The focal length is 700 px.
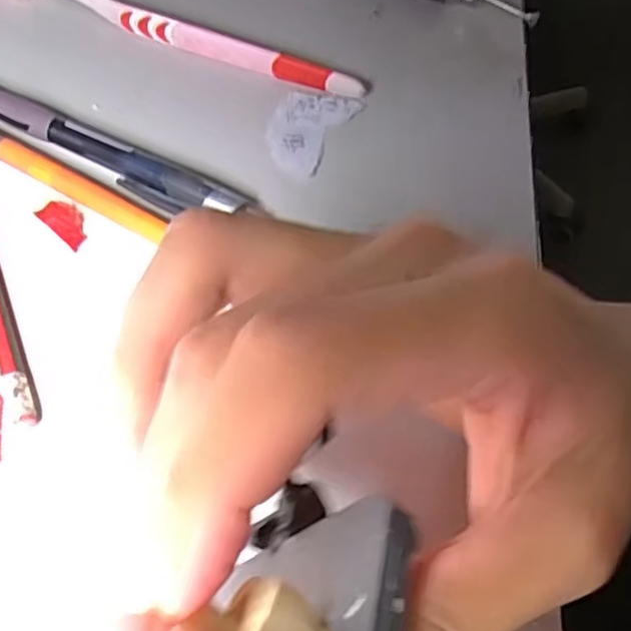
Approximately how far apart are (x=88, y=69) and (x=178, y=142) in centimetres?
5.6

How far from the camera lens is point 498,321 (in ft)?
0.381

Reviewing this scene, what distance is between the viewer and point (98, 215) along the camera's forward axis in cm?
24.5

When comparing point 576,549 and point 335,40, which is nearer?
point 576,549

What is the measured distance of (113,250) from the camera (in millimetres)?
240

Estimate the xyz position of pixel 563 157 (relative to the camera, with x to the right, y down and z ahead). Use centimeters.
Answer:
(51.6, -32.6, 147.6)

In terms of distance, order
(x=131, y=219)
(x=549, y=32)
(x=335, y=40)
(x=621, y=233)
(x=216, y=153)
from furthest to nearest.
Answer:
1. (x=621, y=233)
2. (x=549, y=32)
3. (x=335, y=40)
4. (x=216, y=153)
5. (x=131, y=219)

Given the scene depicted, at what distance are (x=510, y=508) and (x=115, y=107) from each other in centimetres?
21.7

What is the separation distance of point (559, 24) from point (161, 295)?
1363 mm

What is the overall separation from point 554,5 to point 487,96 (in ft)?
3.617

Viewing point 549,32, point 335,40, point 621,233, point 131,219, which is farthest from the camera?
point 621,233

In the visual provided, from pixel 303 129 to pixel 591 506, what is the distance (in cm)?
18.6

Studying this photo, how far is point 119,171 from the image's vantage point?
0.253 metres

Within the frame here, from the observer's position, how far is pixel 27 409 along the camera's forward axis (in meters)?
0.204

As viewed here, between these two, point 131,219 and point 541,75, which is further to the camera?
point 541,75

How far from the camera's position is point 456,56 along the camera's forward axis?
302 millimetres

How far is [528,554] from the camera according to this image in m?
0.128

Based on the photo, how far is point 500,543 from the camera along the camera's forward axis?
0.129 m

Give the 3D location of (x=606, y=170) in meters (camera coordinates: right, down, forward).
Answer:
(0.609, -0.301, 1.484)

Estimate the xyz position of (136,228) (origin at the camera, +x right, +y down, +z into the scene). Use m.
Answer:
(-0.061, -0.029, 0.241)

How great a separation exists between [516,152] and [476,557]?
0.602 feet

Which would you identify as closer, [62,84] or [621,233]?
[62,84]

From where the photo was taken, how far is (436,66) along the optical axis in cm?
29.8
